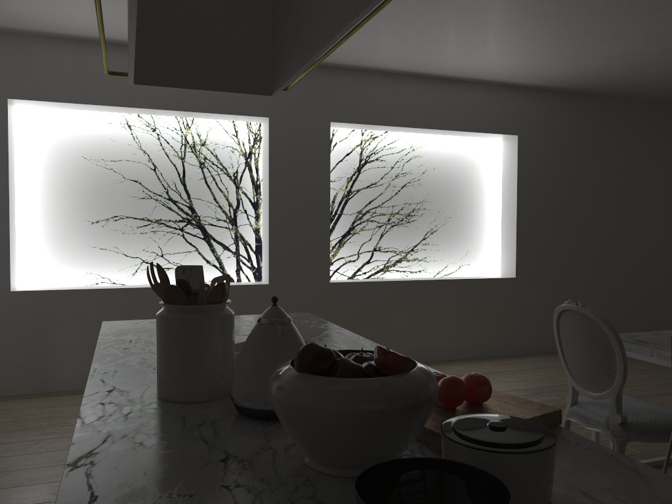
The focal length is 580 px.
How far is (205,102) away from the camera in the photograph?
422cm

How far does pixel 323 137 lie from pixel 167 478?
12.7 feet

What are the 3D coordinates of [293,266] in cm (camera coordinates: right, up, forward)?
(-33, -11, 449)

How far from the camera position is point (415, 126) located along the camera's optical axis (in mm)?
4799

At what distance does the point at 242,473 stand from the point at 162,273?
1.77 ft

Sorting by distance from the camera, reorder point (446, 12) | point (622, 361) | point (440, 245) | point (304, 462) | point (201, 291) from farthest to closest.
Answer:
point (440, 245)
point (446, 12)
point (622, 361)
point (201, 291)
point (304, 462)

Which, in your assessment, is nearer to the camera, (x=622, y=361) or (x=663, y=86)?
(x=622, y=361)

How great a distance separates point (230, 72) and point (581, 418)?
189cm

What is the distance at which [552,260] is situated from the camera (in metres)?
5.32

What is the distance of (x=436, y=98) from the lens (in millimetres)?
4859

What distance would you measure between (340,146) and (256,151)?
74cm

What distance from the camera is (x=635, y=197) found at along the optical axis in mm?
5624

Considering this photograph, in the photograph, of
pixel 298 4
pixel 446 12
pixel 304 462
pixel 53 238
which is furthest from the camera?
pixel 53 238

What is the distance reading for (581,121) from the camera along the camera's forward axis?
5.37 metres

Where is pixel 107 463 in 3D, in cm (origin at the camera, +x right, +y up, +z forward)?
(-36, -34, 92)

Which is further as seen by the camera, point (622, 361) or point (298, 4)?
point (622, 361)

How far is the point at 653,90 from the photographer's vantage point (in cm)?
526

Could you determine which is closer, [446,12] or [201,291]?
[201,291]

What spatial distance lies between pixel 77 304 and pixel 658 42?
14.2 feet

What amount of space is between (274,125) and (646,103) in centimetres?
370

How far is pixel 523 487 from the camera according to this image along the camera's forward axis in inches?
29.4

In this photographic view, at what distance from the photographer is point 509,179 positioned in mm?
5259

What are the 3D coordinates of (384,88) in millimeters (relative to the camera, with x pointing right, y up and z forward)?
(389, 1320, 4693)
